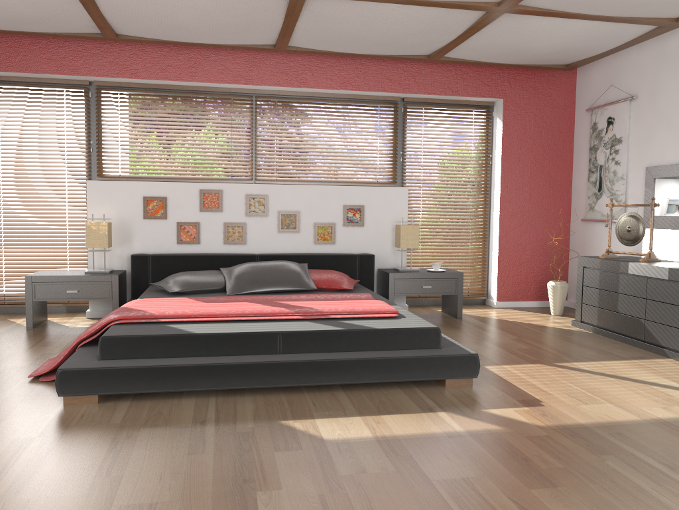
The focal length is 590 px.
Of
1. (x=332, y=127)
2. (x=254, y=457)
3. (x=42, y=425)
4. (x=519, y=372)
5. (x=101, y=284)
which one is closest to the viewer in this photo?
(x=254, y=457)

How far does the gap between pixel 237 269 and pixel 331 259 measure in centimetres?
100

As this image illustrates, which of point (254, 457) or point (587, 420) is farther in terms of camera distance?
point (587, 420)

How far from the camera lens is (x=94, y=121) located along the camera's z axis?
210 inches

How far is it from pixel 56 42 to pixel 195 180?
1.63m

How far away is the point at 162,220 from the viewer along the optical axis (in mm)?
5224

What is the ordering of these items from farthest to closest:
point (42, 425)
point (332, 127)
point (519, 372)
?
point (332, 127) → point (519, 372) → point (42, 425)

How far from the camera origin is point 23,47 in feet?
16.4

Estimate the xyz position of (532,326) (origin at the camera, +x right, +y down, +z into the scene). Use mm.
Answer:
(1659, 612, 5047)

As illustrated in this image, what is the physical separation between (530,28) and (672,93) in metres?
1.34

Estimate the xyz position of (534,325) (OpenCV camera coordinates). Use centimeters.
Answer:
(168, 61, 508)

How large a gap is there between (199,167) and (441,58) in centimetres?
245

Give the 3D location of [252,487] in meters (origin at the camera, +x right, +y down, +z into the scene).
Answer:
(-0.30, 0.81, 2.04)

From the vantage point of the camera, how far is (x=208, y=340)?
10.2 feet

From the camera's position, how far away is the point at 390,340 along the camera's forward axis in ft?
10.8

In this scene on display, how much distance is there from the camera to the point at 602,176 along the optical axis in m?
5.57

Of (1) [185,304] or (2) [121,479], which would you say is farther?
(1) [185,304]

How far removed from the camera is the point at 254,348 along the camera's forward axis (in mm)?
3157

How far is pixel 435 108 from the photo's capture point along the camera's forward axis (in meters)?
5.94

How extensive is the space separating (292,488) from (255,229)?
3558mm

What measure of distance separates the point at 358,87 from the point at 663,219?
289cm

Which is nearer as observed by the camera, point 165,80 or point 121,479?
point 121,479

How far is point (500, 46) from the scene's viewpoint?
4844 mm
